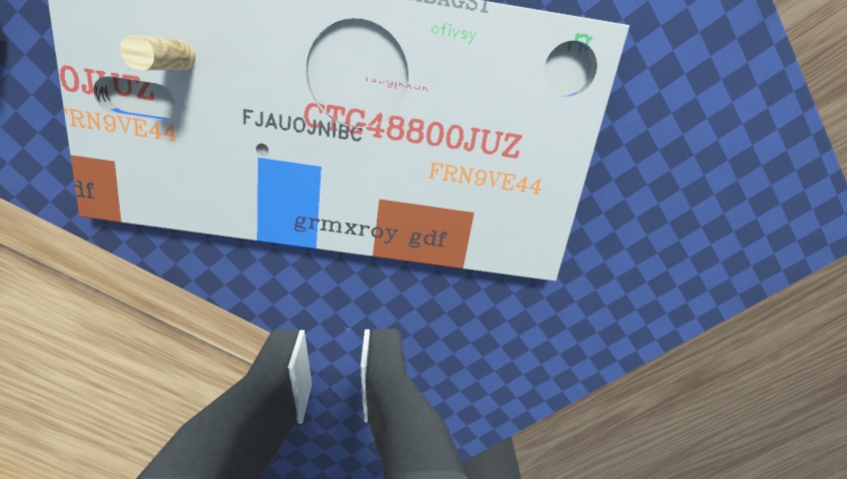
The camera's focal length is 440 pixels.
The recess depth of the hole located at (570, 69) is 0.7 cm.
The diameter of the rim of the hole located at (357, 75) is 3.9 cm.
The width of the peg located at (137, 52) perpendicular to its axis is 1.0 cm.
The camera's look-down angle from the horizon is 69 degrees.
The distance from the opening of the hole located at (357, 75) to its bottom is 0.3 cm.
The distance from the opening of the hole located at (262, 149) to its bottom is 0.4 cm.
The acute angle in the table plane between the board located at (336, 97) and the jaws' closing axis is 8 degrees.
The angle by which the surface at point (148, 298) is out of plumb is 0 degrees.
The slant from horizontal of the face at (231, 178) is 0 degrees.
